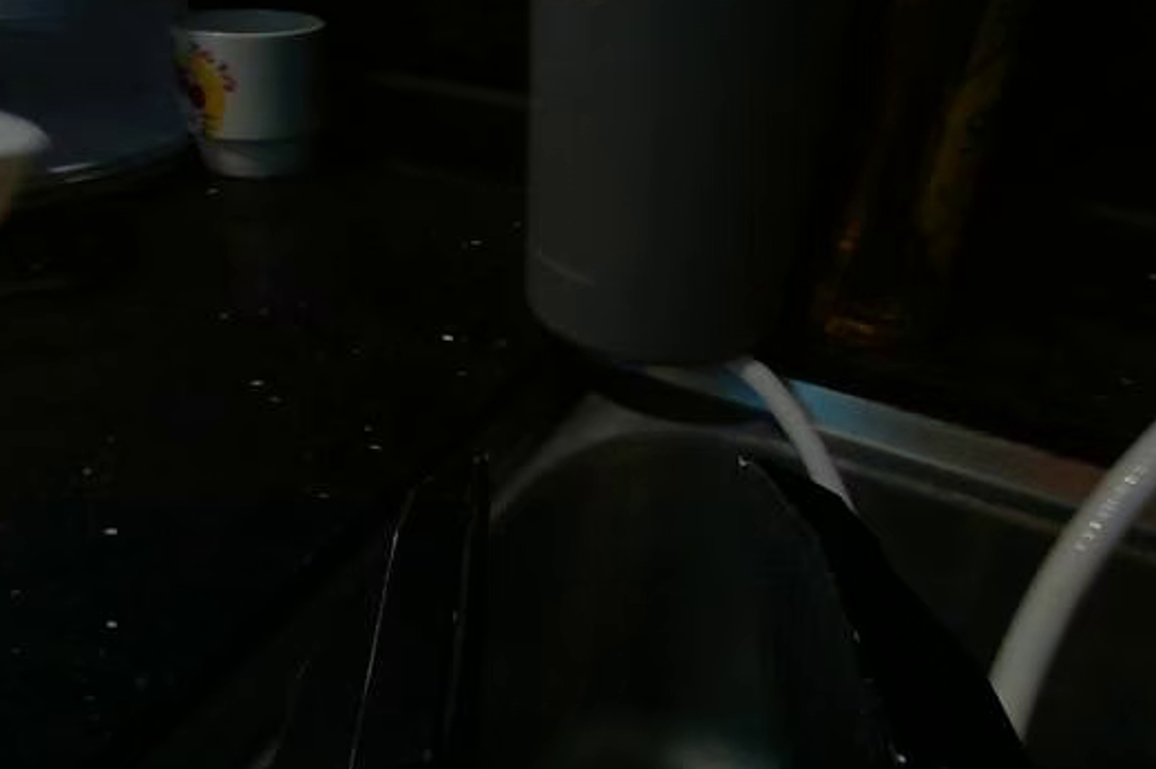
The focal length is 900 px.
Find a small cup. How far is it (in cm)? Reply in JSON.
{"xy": [248, 62], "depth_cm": 47.3}
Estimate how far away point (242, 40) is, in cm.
46.8
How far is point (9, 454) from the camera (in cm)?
27.7
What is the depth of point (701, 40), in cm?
28.4
